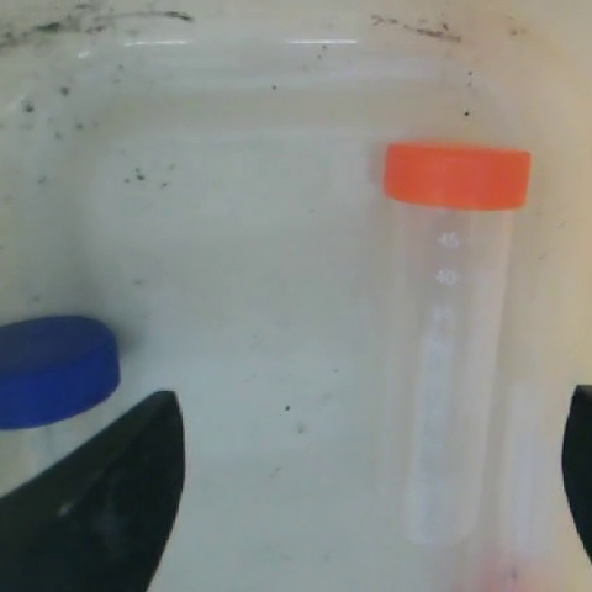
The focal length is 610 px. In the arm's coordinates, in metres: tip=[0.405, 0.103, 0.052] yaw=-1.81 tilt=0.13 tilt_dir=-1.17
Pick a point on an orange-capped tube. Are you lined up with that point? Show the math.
Orange-capped tube: at (455, 194)
Spot straight below the gripper: (354, 334)
Gap right in the image ≈ 0.024 m
Gap up in the image ≈ 0.042 m
Image right, in the arm's axes = (cos(yaw), sin(yaw)) = (cos(-1.81), sin(-1.81)) = (-0.237, -0.972)
Image up, in the arm's axes = (-sin(yaw), cos(yaw)) = (0.972, -0.237)
Move = gap right × image right + gap up × image up = 0.024 × (-0.237, -0.972) + 0.042 × (0.972, -0.237) = (0.035, -0.033) m
New position = tip + move = (0.405, 0.103) + (0.035, -0.033) = (0.440, 0.070) m
Length of the move = √(0.035² + (-0.033)²) = 0.048 m
Lined up (within 0.02 m)? 0.048 ≥ 0.02, so no
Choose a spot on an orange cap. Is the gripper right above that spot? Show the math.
Orange cap: at (427, 173)
Spot straight below the gripper: (354, 334)
Gap right in the image ≈ 0.017 m
Gap up in the image ≈ 0.046 m
Image right, in the arm's axes = (cos(yaw), sin(yaw)) = (cos(-1.81), sin(-1.81)) = (-0.237, -0.972)
Image up, in the arm's axes = (-sin(yaw), cos(yaw)) = (0.972, -0.237)
Move = gap right × image right + gap up × image up = 0.017 × (-0.237, -0.972) + 0.046 × (0.972, -0.237) = (0.041, -0.027) m
New position = tip + move = (0.405, 0.103) + (0.041, -0.027) = (0.446, 0.076) m
Length of the move = √(0.041² + (-0.027)²) = 0.049 m
Lined up (within 0.02 m)? 0.049 ≥ 0.02, so no
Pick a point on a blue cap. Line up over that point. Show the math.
Blue cap: at (52, 366)
Spot straight below the gripper: (354, 334)
Gap right in the image ≈ -0.068 m
Gap up in the image ≈ 0.005 m (measured in the arm's xy plane; from this camera angle, the point appears below the landing spot)
Image right, in the arm's axes = (cos(yaw), sin(yaw)) = (cos(-1.81), sin(-1.81)) = (-0.237, -0.972)
Image up, in the arm's axes = (-sin(yaw), cos(yaw)) = (0.972, -0.237)
Move = gap right × image right + gap up × image up = -0.068 × (-0.237, -0.972) + 0.005 × (0.972, -0.237) = (0.021, 0.065) m
New position = tip + move = (0.405, 0.103) + (0.021, 0.065) = (0.426, 0.168) m
Length of the move = √(0.021² + 0.065²) = 0.068 m
Already lined up (within 0.02 m)? 0.068 ≥ 0.02, so no
